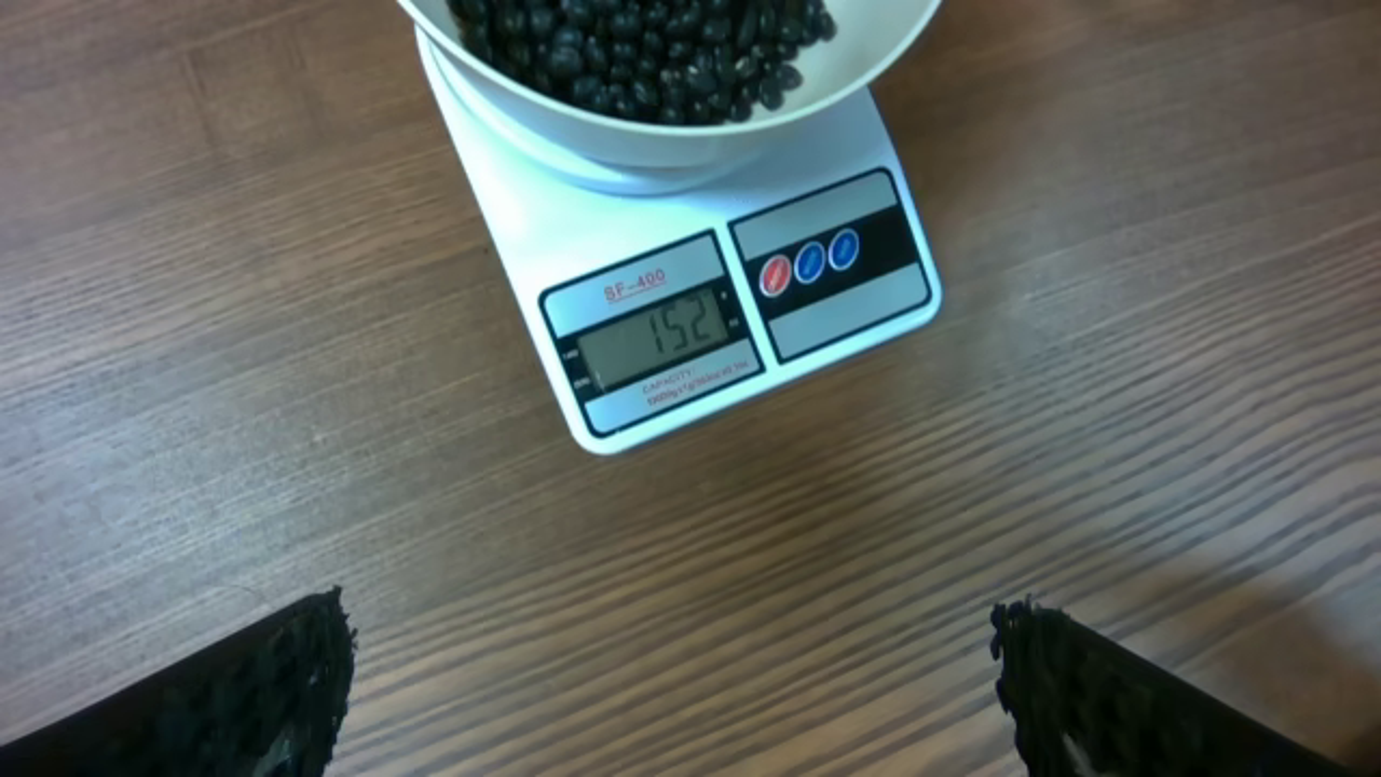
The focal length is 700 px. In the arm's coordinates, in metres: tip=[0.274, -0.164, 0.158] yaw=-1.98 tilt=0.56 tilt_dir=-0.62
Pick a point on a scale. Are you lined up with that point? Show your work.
Scale: pixel (518, 227)
Spot straight below the gripper: (629, 521)
Gap right in the picture ≈ -0.041 m
Gap up in the picture ≈ 0.102 m
Picture right, in the arm's axes = (cos(yaw), sin(yaw)) = (cos(-1.98), sin(-1.98)) = (-0.398, -0.917)
Picture up, in the arm's axes = (-sin(yaw), cos(yaw)) = (0.917, -0.398)
Move = gap right × picture right + gap up × picture up = -0.041 × (-0.398, -0.917) + 0.102 × (0.917, -0.398) = (0.110, -0.003) m
Goal = tip + move = (0.274, -0.164) + (0.110, -0.003) = (0.384, -0.167) m
Length of the move = √(0.110² + (-0.003)²) = 0.110 m
Lined up (within 0.02 m)? 0.110 ≥ 0.02, so no
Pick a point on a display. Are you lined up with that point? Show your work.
Display: pixel (654, 342)
Spot straight below the gripper: (629, 521)
Gap right in the picture ≈ 0.008 m
Gap up in the picture ≈ 0.065 m
Picture right, in the arm's axes = (cos(yaw), sin(yaw)) = (cos(-1.98), sin(-1.98)) = (-0.398, -0.917)
Picture up, in the arm's axes = (-sin(yaw), cos(yaw)) = (0.917, -0.398)
Move = gap right × picture right + gap up × picture up = 0.008 × (-0.398, -0.917) + 0.065 × (0.917, -0.398) = (0.056, -0.033) m
Goal = tip + move = (0.274, -0.164) + (0.056, -0.033) = (0.330, -0.197) m
Length of the move = √(0.056² + (-0.033)²) = 0.065 m
Lined up (within 0.02 m)? 0.065 ≥ 0.02, so no
